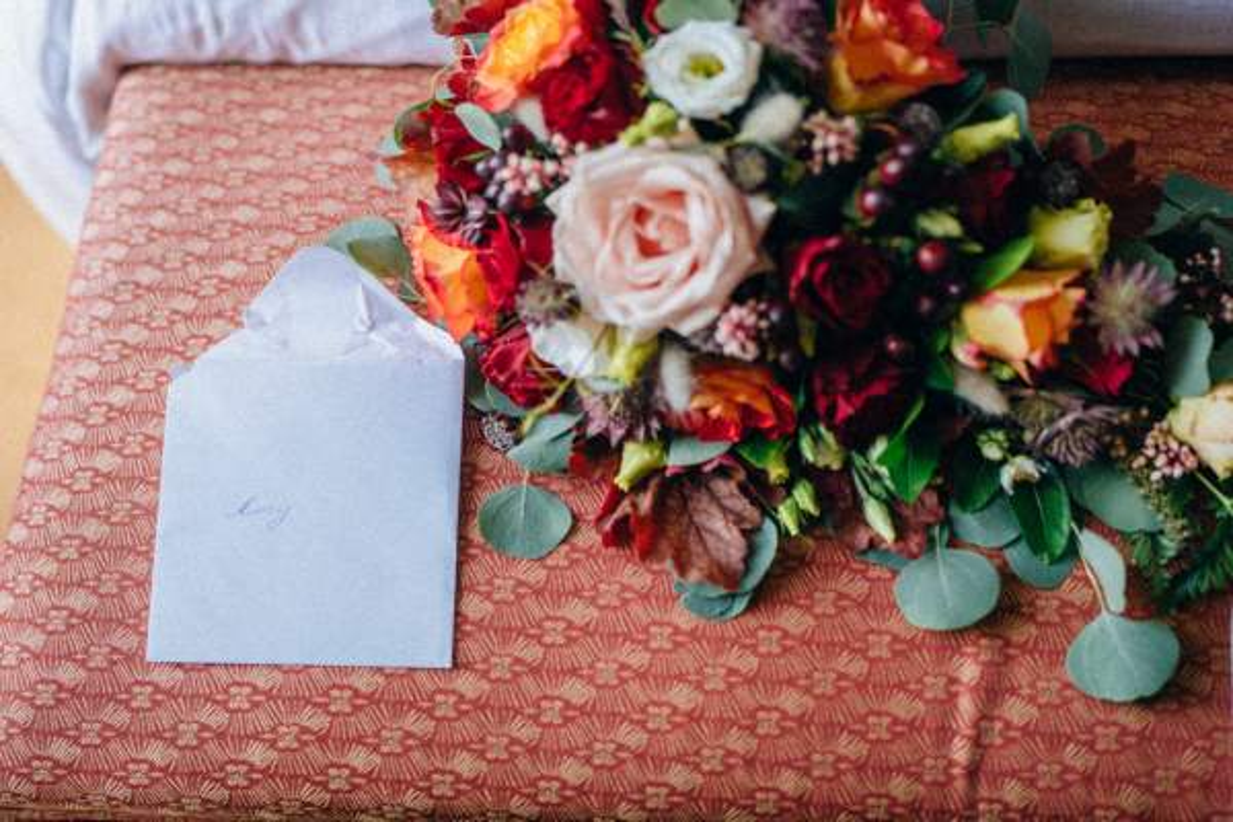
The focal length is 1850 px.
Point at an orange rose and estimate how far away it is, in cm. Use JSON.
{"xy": [1022, 321], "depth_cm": 79.2}
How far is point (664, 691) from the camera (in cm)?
91.1
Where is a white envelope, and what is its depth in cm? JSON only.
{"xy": [311, 483], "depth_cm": 94.1}
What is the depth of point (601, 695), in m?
0.913
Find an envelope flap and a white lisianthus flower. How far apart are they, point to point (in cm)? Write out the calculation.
Envelope flap: pixel (331, 317), depth: about 96.8 cm
White lisianthus flower: pixel (703, 68), depth: about 78.3 cm
Offset across the image: about 20.9 cm
Depth offset = 96.8 - 78.3 = 18.5 cm
Straight-line distance = sqrt(offset across the image^2 + depth offset^2) = sqrt(20.9^2 + 18.5^2) = 27.9 cm
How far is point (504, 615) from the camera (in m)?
0.927
